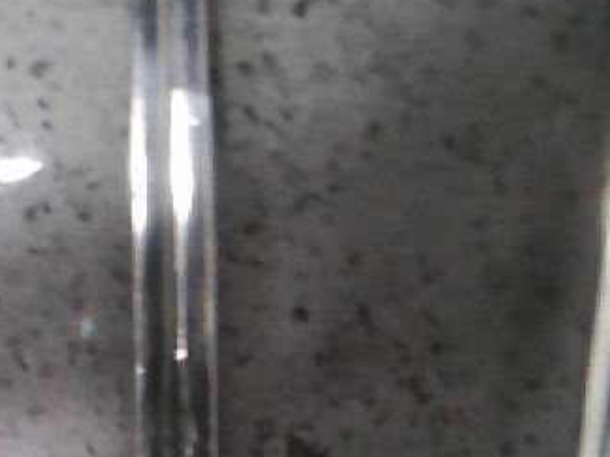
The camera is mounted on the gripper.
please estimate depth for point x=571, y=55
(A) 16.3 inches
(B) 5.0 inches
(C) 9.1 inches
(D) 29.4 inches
B

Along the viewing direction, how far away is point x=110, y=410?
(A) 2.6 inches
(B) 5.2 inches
B

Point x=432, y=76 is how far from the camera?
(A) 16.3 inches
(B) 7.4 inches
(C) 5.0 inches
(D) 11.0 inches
C

